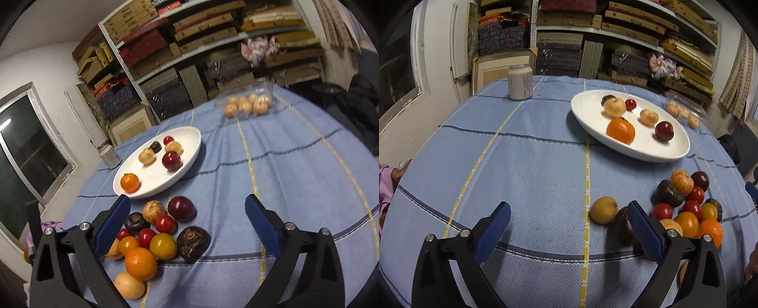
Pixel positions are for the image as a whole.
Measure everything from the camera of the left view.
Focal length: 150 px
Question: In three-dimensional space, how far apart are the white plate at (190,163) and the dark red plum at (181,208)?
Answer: roughly 10.0cm

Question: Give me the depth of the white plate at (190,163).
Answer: Looks like 27.5cm.

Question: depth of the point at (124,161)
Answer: The point at (124,161) sits about 54.7cm away.

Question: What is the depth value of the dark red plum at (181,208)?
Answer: It's about 19.6cm away.

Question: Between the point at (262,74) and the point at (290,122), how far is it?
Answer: ~112.1cm

